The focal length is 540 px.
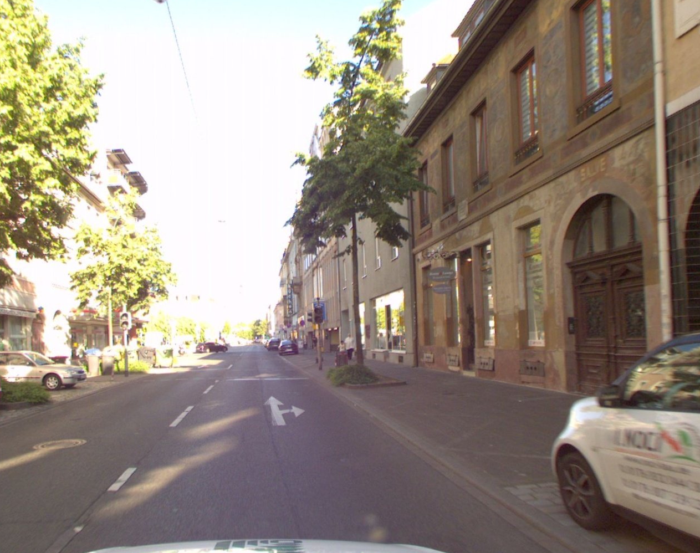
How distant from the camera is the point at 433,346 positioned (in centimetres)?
2011

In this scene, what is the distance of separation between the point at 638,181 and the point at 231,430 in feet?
26.1

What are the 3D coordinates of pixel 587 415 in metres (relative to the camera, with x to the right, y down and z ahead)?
(1.76, 1.07, 4.42)

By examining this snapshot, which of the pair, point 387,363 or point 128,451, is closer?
point 128,451

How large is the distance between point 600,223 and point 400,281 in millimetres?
12577

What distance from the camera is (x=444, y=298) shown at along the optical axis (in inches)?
754

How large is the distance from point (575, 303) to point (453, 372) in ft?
21.2

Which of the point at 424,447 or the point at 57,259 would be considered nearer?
the point at 424,447

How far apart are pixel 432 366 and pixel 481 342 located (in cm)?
429

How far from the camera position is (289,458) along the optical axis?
669cm

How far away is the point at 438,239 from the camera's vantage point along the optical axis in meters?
19.5

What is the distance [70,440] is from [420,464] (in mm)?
5409

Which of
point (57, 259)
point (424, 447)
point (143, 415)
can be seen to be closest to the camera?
point (424, 447)

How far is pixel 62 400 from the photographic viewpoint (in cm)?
1358

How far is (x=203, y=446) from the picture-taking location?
281 inches

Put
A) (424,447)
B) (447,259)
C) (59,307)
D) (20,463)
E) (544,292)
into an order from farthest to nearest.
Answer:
(59,307)
(447,259)
(544,292)
(424,447)
(20,463)

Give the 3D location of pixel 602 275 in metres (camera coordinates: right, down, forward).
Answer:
(4.67, 0.06, 11.39)

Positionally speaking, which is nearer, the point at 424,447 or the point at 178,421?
the point at 424,447

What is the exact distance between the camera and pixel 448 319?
18.9 m

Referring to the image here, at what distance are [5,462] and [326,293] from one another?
4179 cm

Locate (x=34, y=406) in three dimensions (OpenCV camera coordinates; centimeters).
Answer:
(-795, 319, 1213)

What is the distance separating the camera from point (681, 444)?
11.3ft

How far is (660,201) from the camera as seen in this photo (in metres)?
9.50
